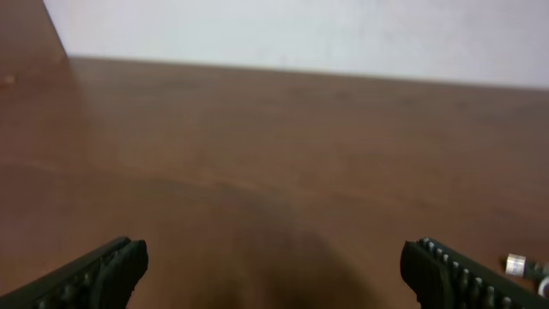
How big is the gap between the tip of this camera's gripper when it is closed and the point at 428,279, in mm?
49

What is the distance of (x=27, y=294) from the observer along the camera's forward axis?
5.8cm

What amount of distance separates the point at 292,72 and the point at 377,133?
0.24 m

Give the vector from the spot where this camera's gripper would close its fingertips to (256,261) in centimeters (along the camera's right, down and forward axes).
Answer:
(-1.7, 6.0, 15.0)

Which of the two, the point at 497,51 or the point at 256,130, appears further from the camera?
the point at 497,51

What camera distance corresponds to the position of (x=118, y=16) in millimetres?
560

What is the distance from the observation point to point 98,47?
60.7 centimetres

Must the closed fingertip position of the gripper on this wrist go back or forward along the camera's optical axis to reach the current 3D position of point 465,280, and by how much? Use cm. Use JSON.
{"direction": "back", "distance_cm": 2.5}

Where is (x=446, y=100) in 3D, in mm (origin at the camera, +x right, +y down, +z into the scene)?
(302, -96, 492)

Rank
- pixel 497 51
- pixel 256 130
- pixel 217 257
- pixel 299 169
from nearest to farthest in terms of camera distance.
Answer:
1. pixel 217 257
2. pixel 299 169
3. pixel 256 130
4. pixel 497 51

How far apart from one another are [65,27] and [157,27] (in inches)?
8.20

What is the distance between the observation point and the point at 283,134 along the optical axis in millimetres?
399

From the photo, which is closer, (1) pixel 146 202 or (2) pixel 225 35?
(1) pixel 146 202

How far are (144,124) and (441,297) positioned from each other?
0.42 metres

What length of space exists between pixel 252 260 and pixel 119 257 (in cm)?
17.4

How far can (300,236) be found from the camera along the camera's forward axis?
0.875 feet

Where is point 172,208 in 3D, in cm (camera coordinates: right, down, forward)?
(-10.8, 5.5, 28.9)

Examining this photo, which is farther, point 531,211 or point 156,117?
point 156,117

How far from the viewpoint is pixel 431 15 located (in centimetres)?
49.2

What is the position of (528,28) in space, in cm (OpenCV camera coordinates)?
(44.6, -22.3, 48.9)

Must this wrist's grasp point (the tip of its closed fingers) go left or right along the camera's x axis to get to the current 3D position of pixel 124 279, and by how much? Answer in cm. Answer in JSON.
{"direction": "left", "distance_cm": 4.7}

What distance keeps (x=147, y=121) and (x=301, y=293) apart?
330 millimetres

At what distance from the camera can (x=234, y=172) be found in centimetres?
33.3

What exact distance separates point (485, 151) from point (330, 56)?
31.7cm

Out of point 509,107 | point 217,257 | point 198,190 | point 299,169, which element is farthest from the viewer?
point 509,107

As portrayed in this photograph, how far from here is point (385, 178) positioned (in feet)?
1.09

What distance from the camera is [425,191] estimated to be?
1.036 ft
